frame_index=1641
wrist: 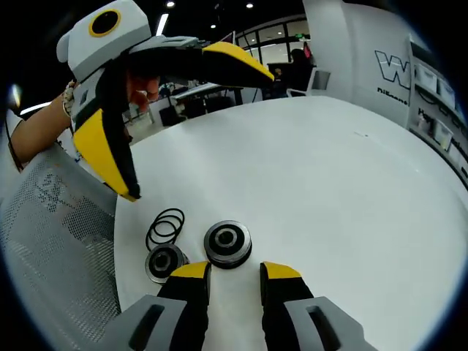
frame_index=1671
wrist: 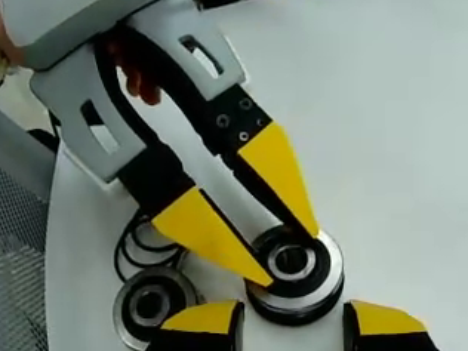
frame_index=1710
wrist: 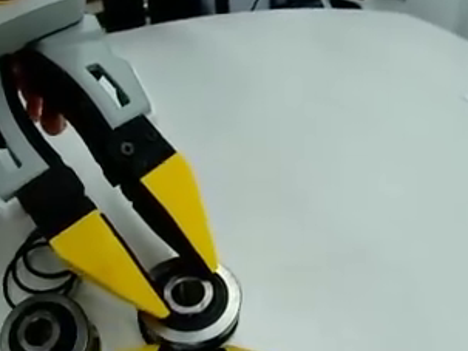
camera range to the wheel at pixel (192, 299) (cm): 12.4
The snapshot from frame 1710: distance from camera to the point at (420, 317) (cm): 13.4
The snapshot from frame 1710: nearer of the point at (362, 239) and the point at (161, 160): point at (161, 160)
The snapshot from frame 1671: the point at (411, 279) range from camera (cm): 12.1
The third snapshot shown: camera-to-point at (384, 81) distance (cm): 36.3
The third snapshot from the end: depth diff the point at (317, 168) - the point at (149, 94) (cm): 10.6
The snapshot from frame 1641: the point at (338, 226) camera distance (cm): 13.8
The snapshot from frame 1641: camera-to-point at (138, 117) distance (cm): 364.8
